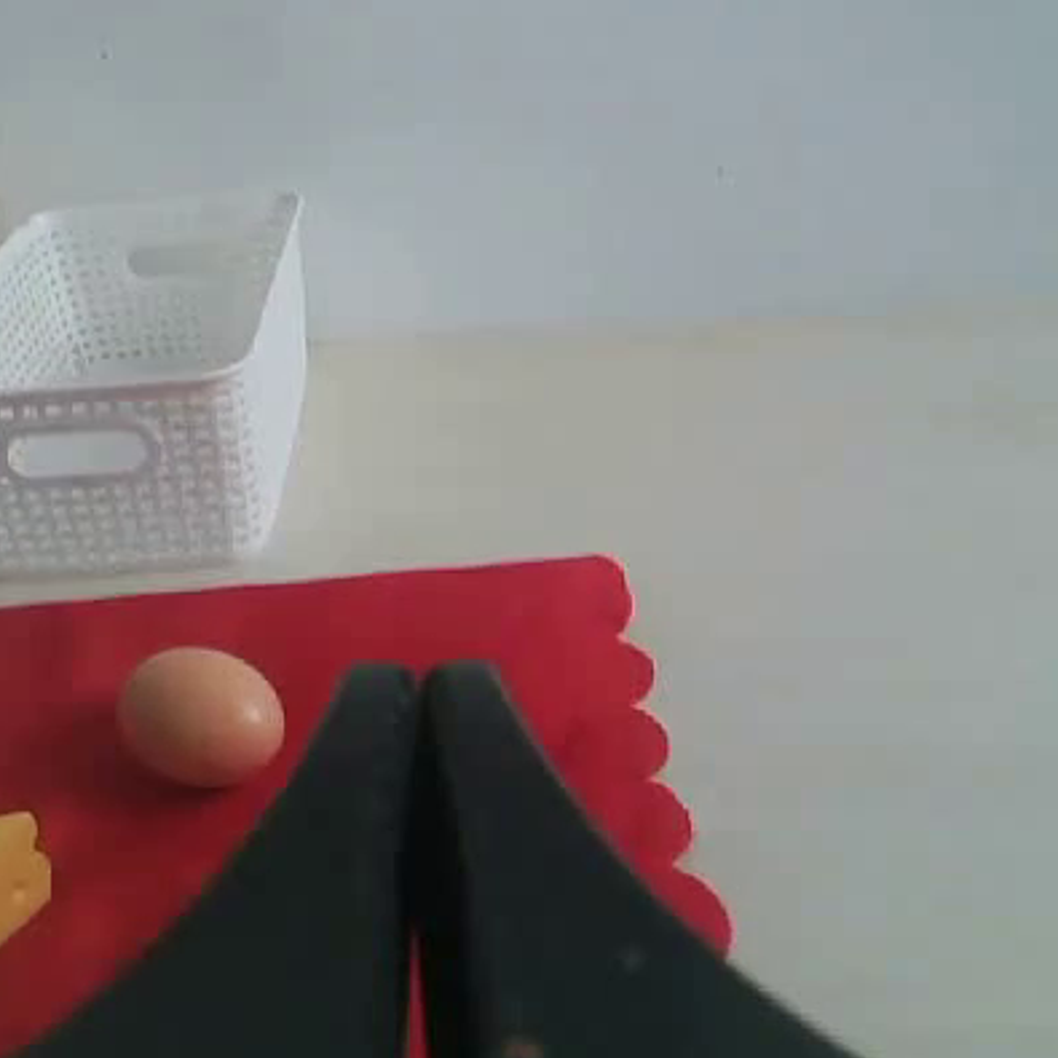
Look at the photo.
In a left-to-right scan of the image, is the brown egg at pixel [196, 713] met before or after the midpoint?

before

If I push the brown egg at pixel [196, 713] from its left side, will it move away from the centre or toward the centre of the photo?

toward the centre

